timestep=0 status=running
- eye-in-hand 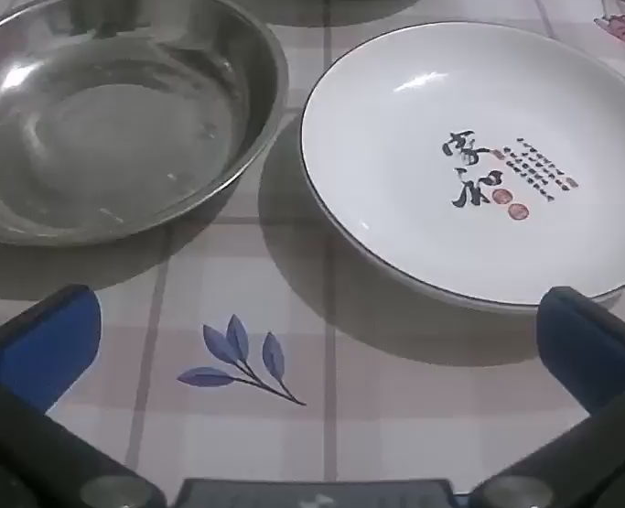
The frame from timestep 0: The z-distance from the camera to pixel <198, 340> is 277mm.
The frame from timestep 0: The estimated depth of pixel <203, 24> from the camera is 368mm.
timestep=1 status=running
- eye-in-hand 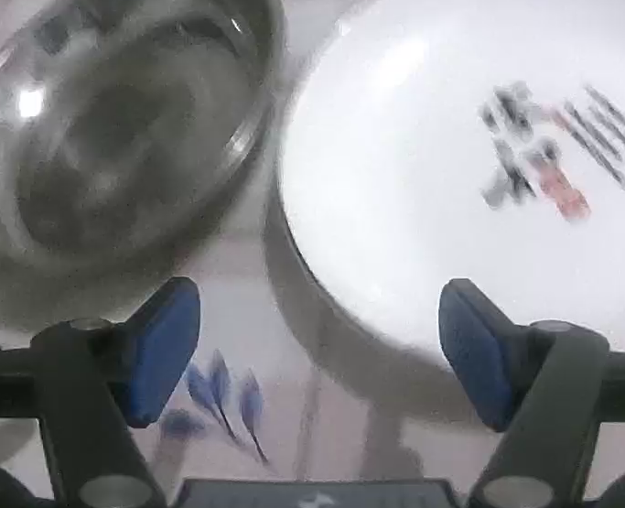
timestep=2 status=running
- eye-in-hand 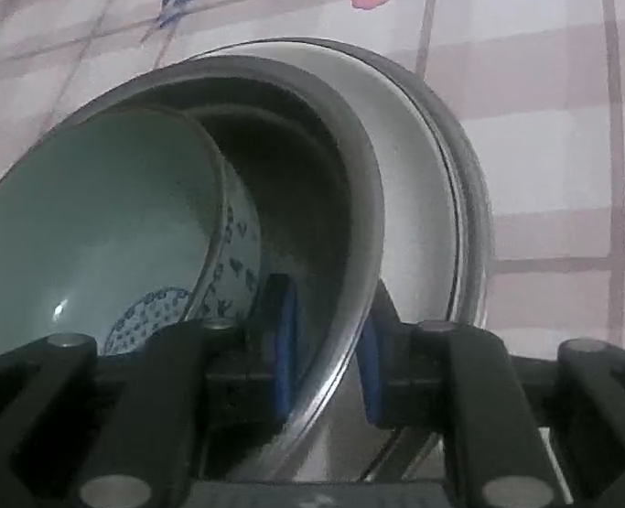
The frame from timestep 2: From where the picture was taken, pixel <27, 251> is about 199mm away.
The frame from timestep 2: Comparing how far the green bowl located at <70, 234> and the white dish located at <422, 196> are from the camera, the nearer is the white dish.
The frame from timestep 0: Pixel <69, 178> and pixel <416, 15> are 240mm apart.
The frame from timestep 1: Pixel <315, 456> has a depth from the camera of 222mm.
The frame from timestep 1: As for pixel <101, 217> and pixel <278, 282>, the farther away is pixel <101, 217>.
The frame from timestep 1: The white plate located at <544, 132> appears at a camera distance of 236mm.
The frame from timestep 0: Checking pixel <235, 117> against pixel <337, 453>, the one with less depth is pixel <337, 453>.
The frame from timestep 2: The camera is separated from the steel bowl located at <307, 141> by 165mm.
